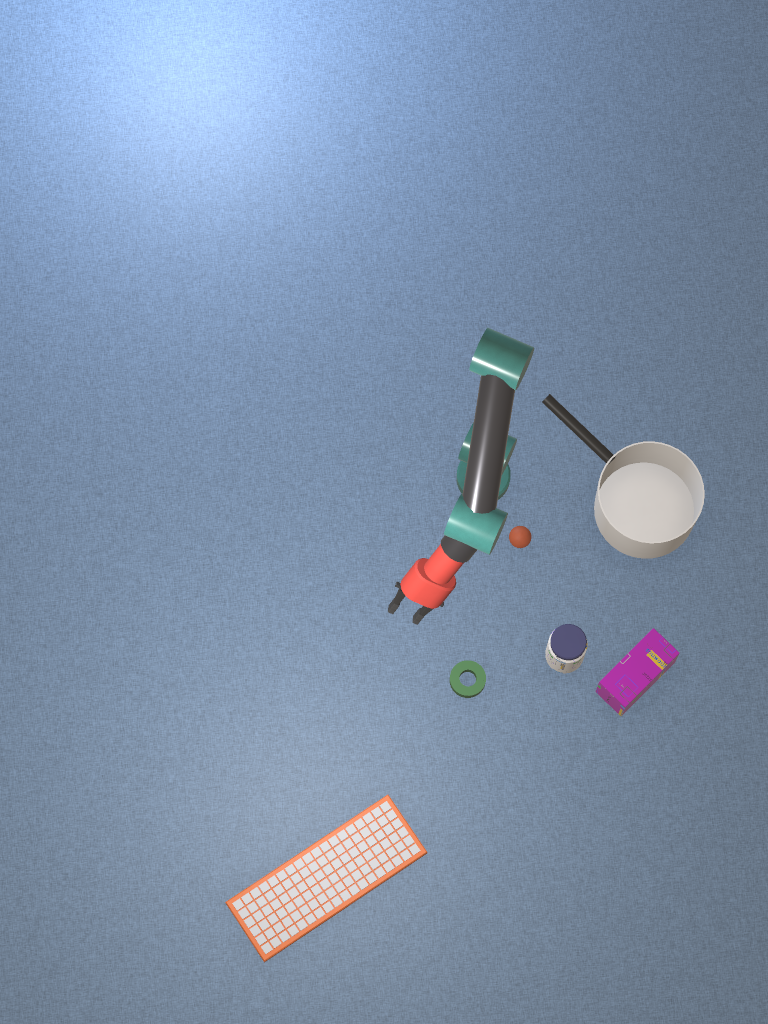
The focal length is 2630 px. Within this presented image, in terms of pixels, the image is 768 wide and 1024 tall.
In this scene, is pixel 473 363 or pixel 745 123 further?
pixel 745 123

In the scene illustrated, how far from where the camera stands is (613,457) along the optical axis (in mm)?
4946

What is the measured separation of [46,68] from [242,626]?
48.27 inches

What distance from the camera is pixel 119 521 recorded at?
501.9 cm

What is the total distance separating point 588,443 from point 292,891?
99.9 centimetres

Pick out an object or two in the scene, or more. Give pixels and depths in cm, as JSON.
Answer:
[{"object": "box", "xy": [637, 672], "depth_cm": 486.0}, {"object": "pot", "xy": [642, 493], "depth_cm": 504.2}]

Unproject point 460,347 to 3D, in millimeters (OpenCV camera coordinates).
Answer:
(149, -320, 5128)

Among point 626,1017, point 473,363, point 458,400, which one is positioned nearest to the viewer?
point 473,363

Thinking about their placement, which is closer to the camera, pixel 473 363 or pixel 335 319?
pixel 473 363

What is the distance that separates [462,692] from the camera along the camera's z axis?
16.109ft

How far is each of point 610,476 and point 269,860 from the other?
0.982 metres

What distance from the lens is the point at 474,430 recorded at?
4.431 meters

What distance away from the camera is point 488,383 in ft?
14.438

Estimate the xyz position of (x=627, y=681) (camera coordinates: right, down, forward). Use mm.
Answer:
(449, 312, 4855)

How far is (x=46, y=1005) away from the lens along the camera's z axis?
475.4cm

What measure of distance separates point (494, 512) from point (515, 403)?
681 millimetres

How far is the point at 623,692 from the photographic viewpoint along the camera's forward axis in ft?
15.908

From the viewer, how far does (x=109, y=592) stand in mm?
4978
